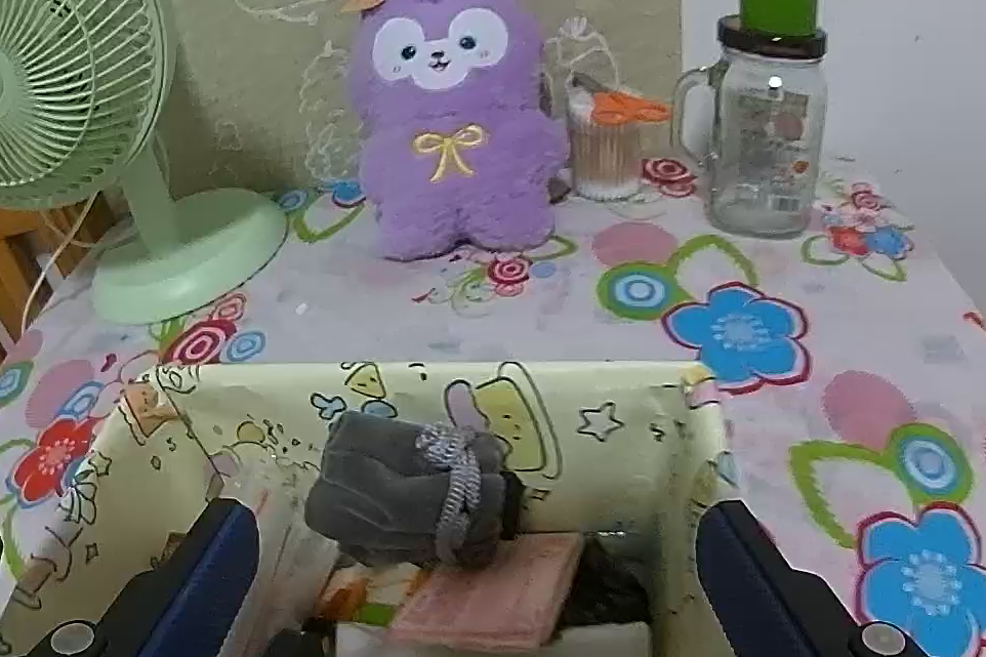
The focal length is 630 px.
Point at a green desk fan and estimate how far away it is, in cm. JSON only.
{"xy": [21, 68], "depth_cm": 25.0}
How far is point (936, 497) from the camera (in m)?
0.22
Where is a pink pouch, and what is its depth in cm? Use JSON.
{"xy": [497, 601], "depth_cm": 15.7}
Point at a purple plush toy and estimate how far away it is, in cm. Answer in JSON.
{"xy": [451, 119], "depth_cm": 37.9}
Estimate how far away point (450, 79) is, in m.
0.38
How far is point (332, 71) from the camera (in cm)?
47.9
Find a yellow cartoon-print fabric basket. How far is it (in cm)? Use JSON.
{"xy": [697, 457], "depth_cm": 15.8}
